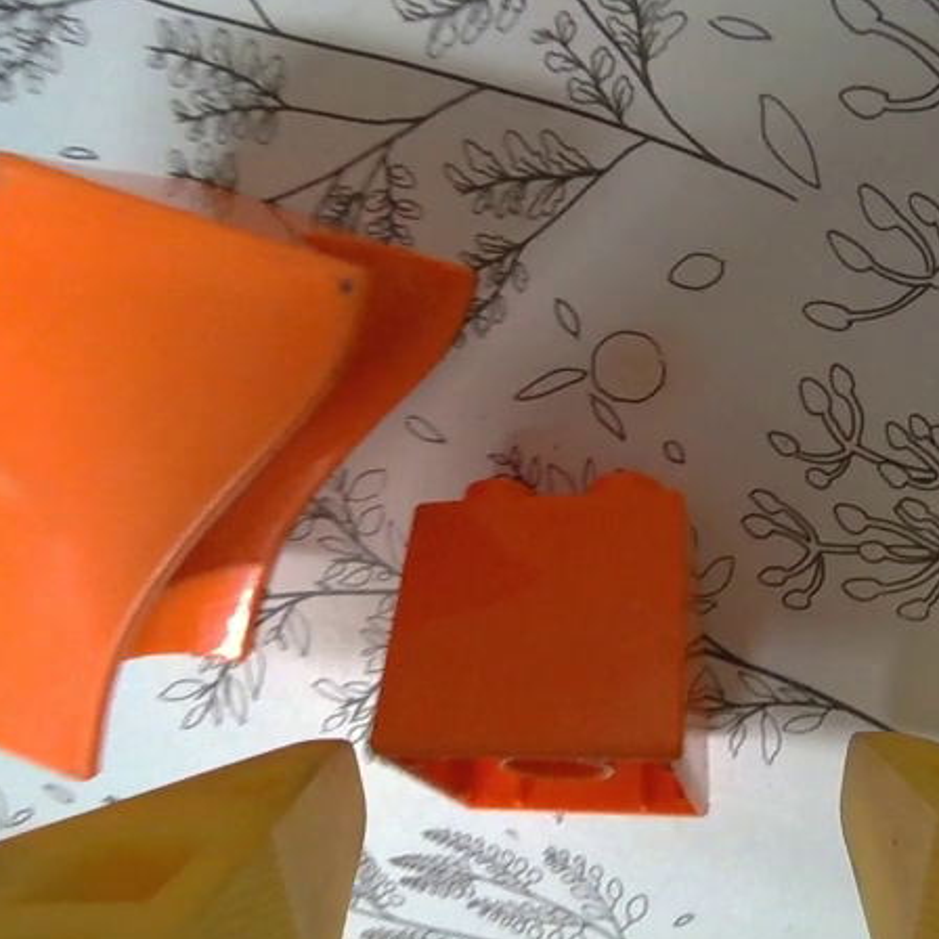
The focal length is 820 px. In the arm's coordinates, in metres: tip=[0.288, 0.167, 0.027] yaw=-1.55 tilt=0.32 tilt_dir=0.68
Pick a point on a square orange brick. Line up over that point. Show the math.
Square orange brick: at (537, 642)
Going straight down, the gripper lands at: (603, 774)
Offset right in the image ≈ -0.006 m
Offset up in the image ≈ 0.019 m
Image right, in the arm's axes = (cos(yaw), sin(yaw)) = (cos(-1.55), sin(-1.55)) = (0.021, -1.000)
Image up, in the arm's axes = (-sin(yaw), cos(yaw)) = (1.000, 0.021)
Move = offset right · image right + offset up · image up = -0.006 · (0.021, -1.000) + 0.019 · (1.000, 0.021) = (0.019, 0.006) m
New position = tip + move = (0.288, 0.167) + (0.019, 0.006) = (0.307, 0.173) m
Distance to move = √(0.019² + 0.006²) = 0.01992 m
Lined up already (within 0.02 m)? 0.01992 < 0.02, so yes
